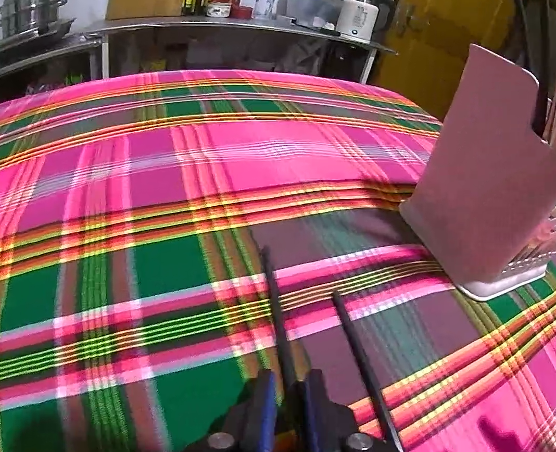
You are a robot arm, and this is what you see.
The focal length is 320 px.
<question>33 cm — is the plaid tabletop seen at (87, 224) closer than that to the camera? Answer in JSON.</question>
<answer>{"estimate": true}</answer>
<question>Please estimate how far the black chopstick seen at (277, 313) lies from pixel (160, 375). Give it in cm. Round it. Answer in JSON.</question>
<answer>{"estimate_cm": 6}</answer>
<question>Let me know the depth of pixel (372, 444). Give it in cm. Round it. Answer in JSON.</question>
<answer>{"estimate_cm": 7}</answer>
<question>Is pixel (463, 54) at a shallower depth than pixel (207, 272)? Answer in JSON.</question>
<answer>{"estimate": false}</answer>
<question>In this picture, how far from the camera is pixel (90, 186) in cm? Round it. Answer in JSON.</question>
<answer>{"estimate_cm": 19}</answer>
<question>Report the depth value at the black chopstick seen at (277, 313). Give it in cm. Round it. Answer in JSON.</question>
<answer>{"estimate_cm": 14}</answer>
